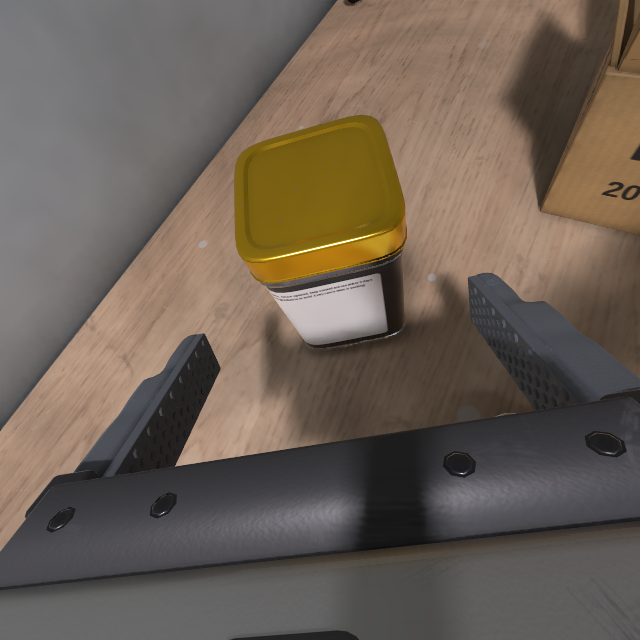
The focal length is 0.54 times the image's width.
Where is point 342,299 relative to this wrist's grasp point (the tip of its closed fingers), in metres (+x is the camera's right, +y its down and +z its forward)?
(0.006, -0.014, 0.038)

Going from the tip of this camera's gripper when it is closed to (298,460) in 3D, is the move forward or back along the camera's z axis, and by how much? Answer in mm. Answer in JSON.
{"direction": "back", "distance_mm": 89}

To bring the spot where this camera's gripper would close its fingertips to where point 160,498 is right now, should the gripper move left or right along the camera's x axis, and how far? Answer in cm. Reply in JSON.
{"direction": "left", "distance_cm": 3.4}

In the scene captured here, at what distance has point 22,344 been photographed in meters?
0.282

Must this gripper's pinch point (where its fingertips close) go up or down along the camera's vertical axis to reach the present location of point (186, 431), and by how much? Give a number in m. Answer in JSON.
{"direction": "down", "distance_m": 0.037}

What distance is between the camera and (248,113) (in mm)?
394

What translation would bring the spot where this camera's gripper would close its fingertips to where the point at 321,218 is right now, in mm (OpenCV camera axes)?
(-5, -47, 3)

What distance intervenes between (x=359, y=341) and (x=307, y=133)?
132 millimetres

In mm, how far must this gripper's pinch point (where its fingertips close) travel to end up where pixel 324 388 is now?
100

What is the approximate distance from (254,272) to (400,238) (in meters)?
0.066

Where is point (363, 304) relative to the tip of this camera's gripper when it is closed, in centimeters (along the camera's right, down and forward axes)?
(1.8, -1.1, 4.6)

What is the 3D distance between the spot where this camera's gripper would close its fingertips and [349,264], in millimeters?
29

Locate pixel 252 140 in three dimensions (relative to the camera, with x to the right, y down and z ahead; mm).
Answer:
(-69, -185, 368)

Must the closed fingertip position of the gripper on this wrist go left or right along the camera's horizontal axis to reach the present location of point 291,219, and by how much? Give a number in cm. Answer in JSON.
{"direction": "left", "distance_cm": 1.9}

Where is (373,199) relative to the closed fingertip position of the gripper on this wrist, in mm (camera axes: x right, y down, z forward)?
(17, -54, 1)

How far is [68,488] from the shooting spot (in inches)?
2.84

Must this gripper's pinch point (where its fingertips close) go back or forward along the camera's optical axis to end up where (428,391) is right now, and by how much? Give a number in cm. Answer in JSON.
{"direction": "forward", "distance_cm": 7.5}

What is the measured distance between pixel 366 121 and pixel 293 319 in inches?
4.31

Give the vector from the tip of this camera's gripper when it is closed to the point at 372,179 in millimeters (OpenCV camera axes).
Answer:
(17, -65, 5)

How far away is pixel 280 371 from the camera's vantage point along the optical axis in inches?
10.04
